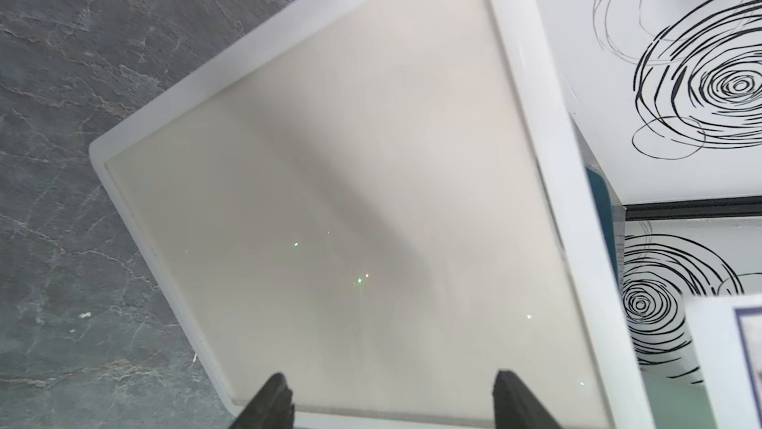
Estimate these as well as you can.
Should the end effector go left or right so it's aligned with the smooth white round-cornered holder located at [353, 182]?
left

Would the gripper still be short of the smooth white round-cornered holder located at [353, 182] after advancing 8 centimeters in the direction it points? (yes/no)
no

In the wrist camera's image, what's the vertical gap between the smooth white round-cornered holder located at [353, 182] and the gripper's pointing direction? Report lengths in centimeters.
up by 2.7

